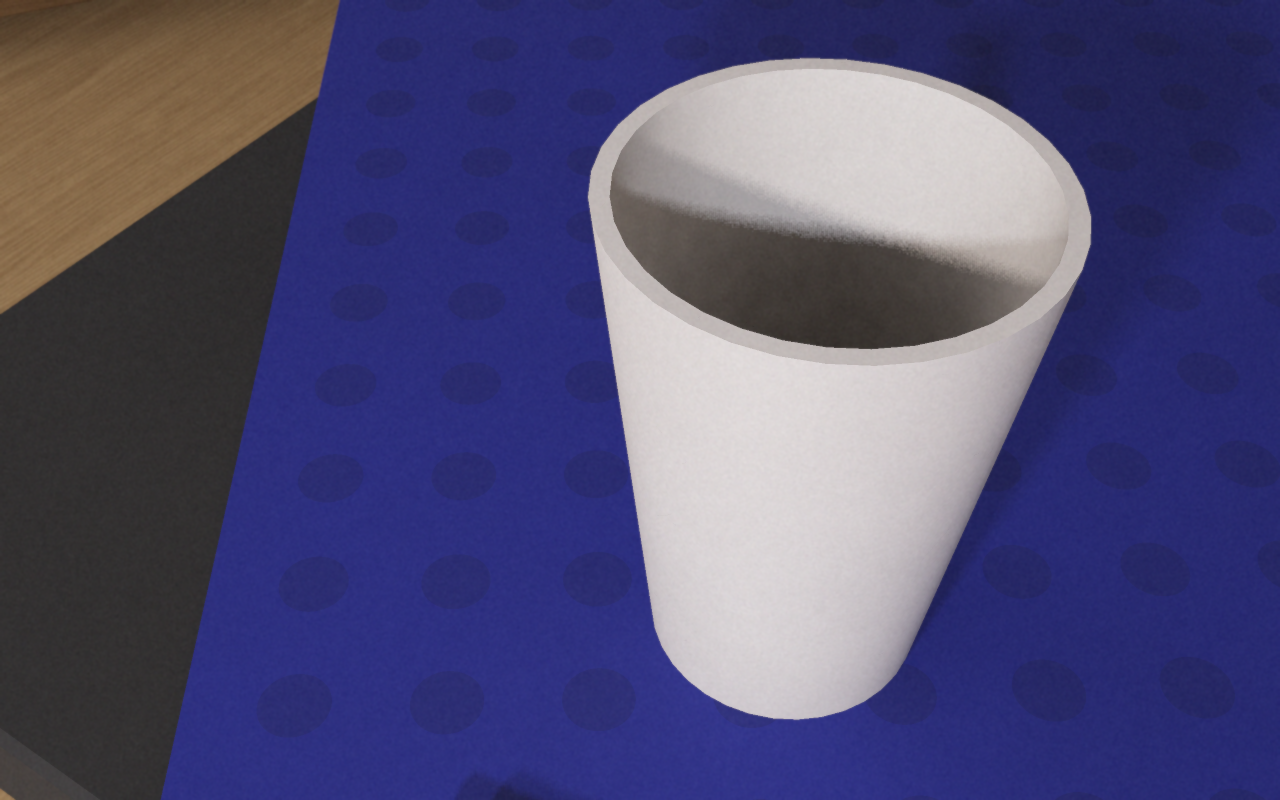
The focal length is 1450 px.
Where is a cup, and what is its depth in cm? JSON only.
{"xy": [805, 444], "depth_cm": 19.3}
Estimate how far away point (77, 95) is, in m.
1.626
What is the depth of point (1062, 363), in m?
0.319
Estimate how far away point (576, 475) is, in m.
0.294
